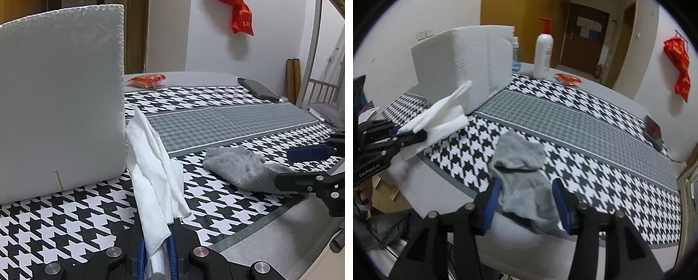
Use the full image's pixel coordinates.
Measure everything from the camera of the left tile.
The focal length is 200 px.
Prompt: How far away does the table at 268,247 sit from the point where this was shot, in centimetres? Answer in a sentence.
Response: The table at 268,247 has a depth from the camera of 14.2 centimetres.

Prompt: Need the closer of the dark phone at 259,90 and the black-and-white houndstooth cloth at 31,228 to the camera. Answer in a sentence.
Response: In the depth comparison of the dark phone at 259,90 and the black-and-white houndstooth cloth at 31,228, the closer one is the black-and-white houndstooth cloth.

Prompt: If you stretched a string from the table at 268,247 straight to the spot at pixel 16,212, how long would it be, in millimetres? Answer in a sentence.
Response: The distance of the table at 268,247 from the spot at pixel 16,212 is about 239 millimetres.

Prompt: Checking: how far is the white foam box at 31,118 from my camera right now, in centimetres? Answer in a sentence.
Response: Looking through the camera, the white foam box at 31,118 is about 12.4 centimetres away.

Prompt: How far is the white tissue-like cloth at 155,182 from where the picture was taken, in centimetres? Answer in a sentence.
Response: The z-distance from the camera to the white tissue-like cloth at 155,182 is 11.7 centimetres.

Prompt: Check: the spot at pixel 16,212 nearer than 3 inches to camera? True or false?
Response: False.

